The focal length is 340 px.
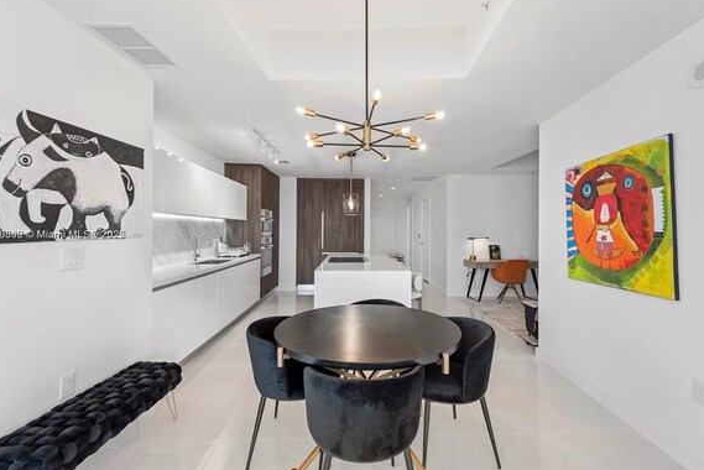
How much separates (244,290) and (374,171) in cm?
323

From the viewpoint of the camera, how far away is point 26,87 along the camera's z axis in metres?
1.74

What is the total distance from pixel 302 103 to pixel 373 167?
10.3 feet

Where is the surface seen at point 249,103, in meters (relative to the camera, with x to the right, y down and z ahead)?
(-0.95, -1.23, 3.16)

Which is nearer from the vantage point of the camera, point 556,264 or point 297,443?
point 297,443

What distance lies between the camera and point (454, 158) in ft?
17.7

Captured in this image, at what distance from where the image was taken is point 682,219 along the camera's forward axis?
6.40ft

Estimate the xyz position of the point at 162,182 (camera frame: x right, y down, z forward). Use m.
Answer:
(-1.83, -0.51, 3.33)

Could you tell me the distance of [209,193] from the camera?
14.5 ft

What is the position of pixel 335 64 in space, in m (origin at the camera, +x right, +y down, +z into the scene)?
(-0.12, -1.32, 2.63)

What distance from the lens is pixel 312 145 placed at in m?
2.67

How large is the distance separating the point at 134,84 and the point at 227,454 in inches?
103

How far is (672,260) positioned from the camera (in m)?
1.99

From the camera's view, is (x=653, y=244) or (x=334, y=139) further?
(x=334, y=139)

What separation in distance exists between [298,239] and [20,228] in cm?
583

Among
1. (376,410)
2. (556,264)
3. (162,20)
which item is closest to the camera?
(376,410)

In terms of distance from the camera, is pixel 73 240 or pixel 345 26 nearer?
pixel 73 240

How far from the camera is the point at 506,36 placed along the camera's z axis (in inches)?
79.5

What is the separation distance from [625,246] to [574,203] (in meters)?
0.69

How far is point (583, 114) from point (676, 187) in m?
1.15

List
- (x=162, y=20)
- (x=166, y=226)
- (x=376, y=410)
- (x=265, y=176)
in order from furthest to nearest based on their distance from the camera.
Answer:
(x=265, y=176), (x=166, y=226), (x=162, y=20), (x=376, y=410)

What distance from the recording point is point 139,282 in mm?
2559

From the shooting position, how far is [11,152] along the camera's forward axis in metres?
1.65
